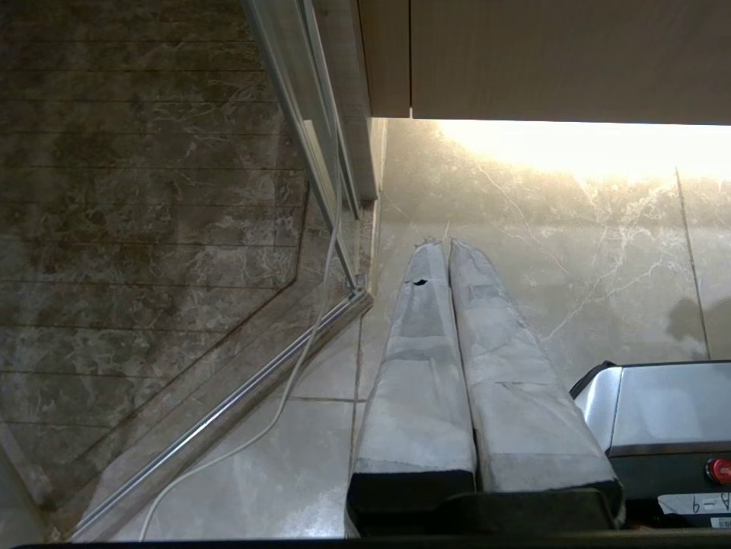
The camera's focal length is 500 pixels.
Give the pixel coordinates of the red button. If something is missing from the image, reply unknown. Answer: (719, 470)
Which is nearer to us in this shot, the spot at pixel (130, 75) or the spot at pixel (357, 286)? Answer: The spot at pixel (357, 286)
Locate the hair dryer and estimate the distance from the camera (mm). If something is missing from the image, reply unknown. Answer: unknown
